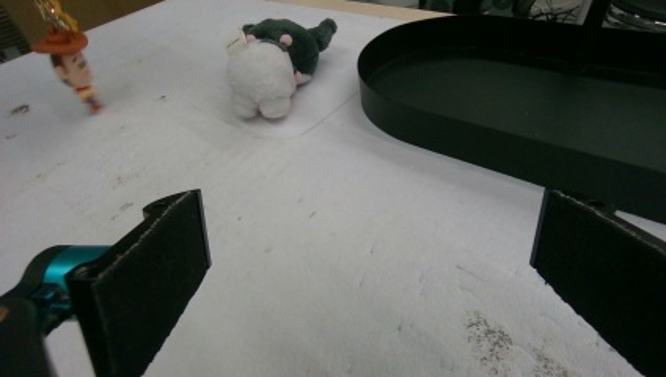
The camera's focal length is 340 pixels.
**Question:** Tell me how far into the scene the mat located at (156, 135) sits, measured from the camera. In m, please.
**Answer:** 0.281

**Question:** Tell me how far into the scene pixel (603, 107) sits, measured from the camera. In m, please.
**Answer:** 0.236

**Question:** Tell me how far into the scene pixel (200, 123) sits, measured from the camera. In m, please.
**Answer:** 0.286

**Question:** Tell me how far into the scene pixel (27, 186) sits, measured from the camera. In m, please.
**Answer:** 0.255

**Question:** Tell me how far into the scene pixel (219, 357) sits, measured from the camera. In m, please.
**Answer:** 0.149

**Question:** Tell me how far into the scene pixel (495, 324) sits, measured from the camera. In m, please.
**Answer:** 0.145

